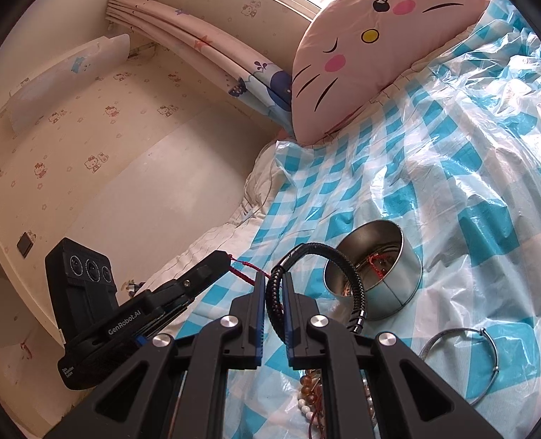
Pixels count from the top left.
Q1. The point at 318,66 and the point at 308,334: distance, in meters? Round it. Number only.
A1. 0.94

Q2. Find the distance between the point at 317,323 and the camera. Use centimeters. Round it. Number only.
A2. 7

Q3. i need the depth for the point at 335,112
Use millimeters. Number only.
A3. 790

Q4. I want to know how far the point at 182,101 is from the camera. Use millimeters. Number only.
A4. 1148

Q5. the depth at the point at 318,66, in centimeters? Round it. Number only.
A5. 71

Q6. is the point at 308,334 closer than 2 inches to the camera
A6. no

